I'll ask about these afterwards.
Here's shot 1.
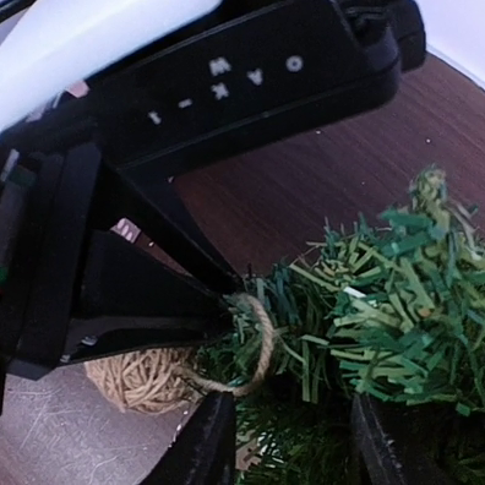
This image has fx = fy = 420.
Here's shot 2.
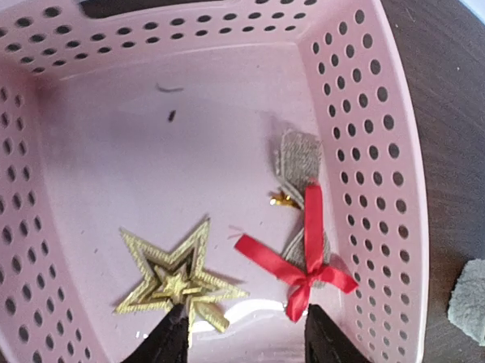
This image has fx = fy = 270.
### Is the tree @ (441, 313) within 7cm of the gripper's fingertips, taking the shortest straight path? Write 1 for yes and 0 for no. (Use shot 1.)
1

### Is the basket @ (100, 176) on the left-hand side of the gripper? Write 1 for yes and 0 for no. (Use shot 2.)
1

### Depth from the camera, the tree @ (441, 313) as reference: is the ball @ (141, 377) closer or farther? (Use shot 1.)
farther

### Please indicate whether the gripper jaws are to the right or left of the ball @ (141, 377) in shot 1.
right

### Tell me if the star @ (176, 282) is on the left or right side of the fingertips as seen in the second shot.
left

